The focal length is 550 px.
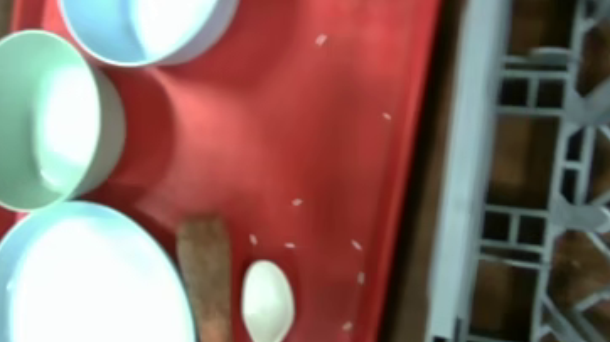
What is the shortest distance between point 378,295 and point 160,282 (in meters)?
0.145

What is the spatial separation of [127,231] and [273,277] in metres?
0.107

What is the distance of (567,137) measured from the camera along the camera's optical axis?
288 mm

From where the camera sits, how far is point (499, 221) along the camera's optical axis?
0.982 feet

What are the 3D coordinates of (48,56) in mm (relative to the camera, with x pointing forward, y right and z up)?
(375, -180, 80)

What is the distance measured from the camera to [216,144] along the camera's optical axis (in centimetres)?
35.7

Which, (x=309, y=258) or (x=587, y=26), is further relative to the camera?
(x=309, y=258)

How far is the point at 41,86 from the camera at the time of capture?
0.393 m

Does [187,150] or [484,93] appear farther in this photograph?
[187,150]

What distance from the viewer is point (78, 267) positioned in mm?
383

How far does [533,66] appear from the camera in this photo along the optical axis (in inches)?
11.73

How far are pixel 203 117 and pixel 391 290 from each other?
0.163 metres

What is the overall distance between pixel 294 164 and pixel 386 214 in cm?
6.5

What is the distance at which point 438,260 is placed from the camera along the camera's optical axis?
222 millimetres

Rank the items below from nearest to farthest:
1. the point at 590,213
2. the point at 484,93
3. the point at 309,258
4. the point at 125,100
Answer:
the point at 484,93
the point at 590,213
the point at 309,258
the point at 125,100

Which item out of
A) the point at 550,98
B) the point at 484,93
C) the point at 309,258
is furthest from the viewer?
the point at 309,258

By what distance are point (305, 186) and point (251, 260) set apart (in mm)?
59

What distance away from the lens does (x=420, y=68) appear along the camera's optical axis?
0.311 metres

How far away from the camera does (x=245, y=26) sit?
0.355 meters

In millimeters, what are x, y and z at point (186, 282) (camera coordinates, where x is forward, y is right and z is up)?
(334, -74, -70)

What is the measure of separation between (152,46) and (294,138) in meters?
0.120

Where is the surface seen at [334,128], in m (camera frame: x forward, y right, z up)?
(0.334, 0.017, 0.025)
